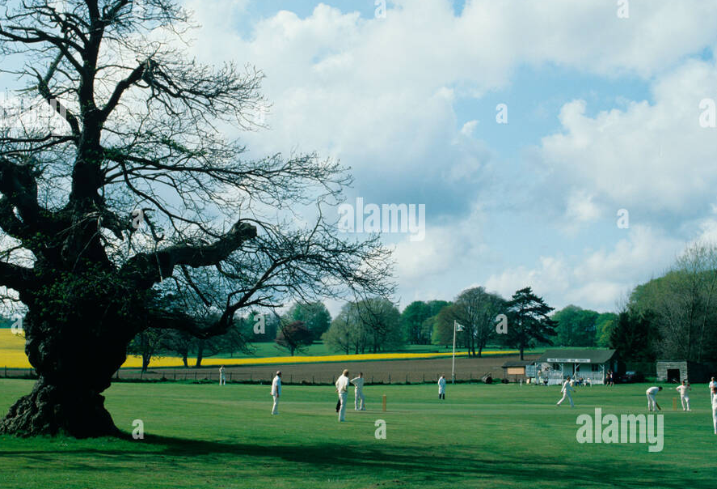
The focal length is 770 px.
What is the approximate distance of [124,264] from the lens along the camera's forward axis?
20251mm

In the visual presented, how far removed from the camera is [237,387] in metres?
75.3

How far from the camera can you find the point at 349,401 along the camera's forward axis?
5679 cm

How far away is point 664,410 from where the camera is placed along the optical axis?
48409 millimetres

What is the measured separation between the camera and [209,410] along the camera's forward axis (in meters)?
41.6

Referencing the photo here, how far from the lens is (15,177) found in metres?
20.7

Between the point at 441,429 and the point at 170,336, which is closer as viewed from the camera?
the point at 170,336

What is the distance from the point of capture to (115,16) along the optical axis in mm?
22335

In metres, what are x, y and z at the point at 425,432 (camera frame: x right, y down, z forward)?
(2.76, 7.74, 31.33)

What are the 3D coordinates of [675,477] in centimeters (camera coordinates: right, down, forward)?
(829, 609, 1972)

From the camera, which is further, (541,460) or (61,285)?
(541,460)

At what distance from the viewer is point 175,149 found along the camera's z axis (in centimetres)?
2007

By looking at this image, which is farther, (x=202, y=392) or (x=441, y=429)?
(x=202, y=392)

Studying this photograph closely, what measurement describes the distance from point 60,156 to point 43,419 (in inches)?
288

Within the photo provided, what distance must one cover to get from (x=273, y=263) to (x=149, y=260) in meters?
3.36

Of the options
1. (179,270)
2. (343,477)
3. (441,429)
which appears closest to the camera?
(343,477)

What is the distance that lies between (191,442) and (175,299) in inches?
244

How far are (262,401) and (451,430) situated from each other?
75.4ft

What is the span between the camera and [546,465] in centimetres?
2182

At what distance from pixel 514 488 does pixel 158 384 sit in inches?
2640

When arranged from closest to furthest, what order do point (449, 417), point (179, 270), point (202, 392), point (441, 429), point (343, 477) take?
1. point (343, 477)
2. point (179, 270)
3. point (441, 429)
4. point (449, 417)
5. point (202, 392)

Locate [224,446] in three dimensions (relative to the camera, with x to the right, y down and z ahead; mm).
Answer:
(-4247, 6396, 24315)

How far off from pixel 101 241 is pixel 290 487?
342 inches
